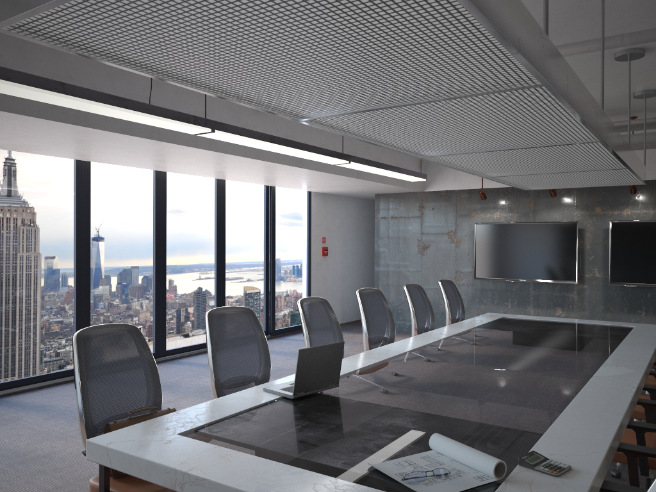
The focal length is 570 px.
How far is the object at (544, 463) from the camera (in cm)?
217.8
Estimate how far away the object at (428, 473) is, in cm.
205.0
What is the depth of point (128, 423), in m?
2.814
